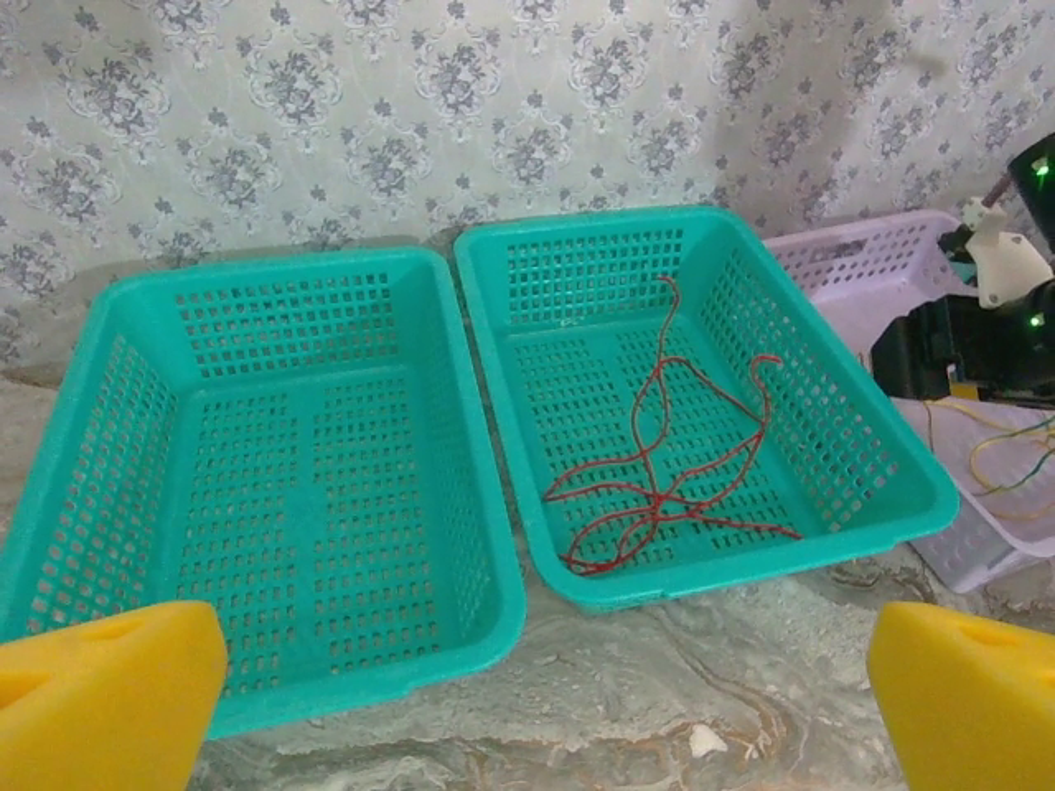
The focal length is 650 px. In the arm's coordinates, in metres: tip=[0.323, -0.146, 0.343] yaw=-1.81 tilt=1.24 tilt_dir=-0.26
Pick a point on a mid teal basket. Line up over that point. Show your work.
Mid teal basket: at (825, 412)
Spot straight below the gripper: below the image
Gap right in the image ≈ 0.218 m
Gap up in the image ≈ 0.289 m
Image right, in the arm's axes = (cos(yaw), sin(yaw)) = (cos(-1.81), sin(-1.81)) = (-0.237, -0.972)
Image up, in the arm's axes = (-sin(yaw), cos(yaw)) = (0.972, -0.237)
Move = gap right × image right + gap up × image up = 0.218 × (-0.237, -0.972) + 0.289 × (0.972, -0.237) = (0.229, -0.280) m
Target = tip + move = (0.323, -0.146) + (0.229, -0.280) = (0.552, -0.426) m
Length of the move = √(0.229² + (-0.280)²) = 0.362 m
Lined up already (within 0.02 m)? 0.362 ≥ 0.02, so no
